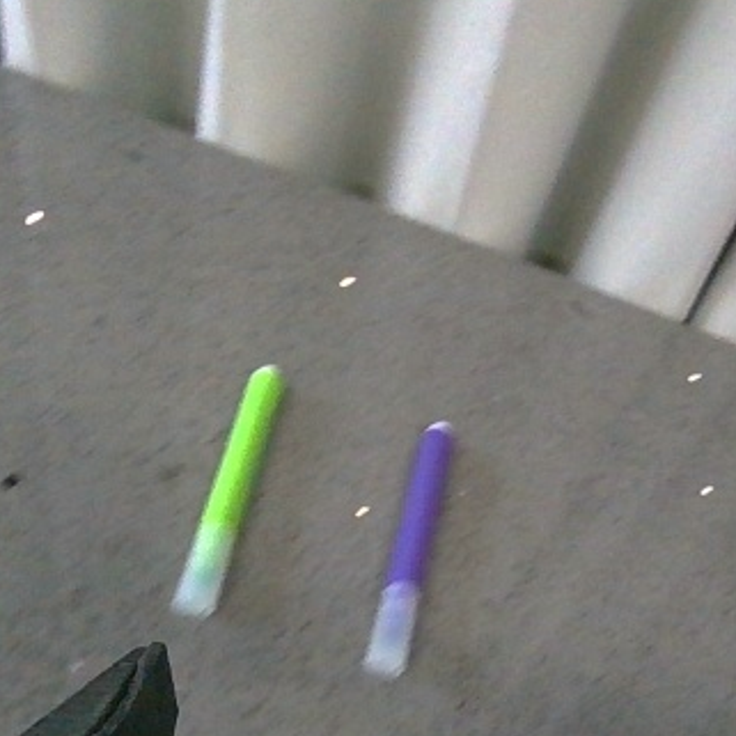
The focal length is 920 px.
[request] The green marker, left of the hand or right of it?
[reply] The green marker? left.
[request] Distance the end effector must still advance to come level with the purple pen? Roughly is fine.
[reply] Something like 10 inches.
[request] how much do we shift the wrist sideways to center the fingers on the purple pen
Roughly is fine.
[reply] 1 inch left.
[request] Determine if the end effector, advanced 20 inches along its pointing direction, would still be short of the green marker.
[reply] No
